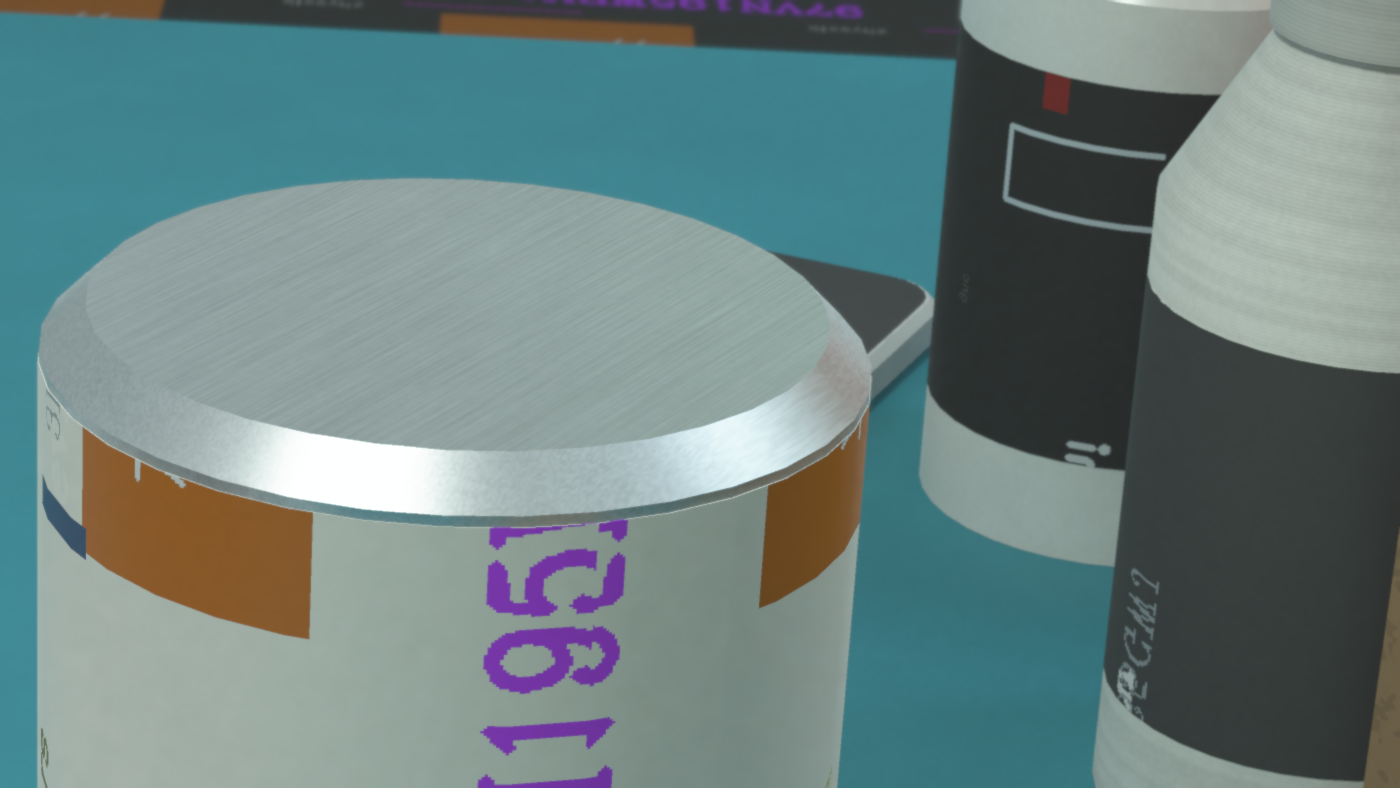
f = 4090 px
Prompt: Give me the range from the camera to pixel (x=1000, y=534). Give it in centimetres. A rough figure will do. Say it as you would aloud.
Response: fifty-nine centimetres

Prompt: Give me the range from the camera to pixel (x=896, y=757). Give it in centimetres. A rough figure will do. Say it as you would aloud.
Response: fifty-three centimetres

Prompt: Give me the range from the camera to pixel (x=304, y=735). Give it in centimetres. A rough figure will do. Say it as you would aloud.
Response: thirty-four centimetres

